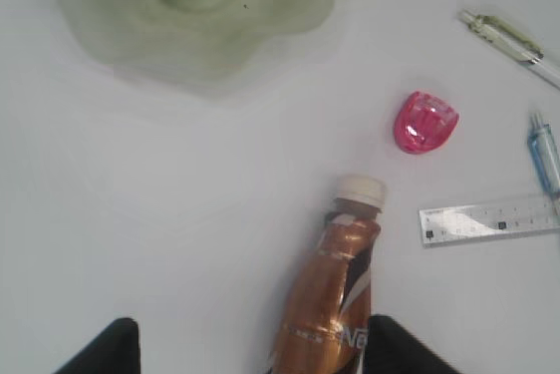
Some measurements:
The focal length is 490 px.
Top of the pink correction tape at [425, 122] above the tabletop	0.016 metres
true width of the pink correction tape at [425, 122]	0.037 metres
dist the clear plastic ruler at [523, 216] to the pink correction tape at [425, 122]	0.098 metres
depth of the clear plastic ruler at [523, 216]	0.350 metres
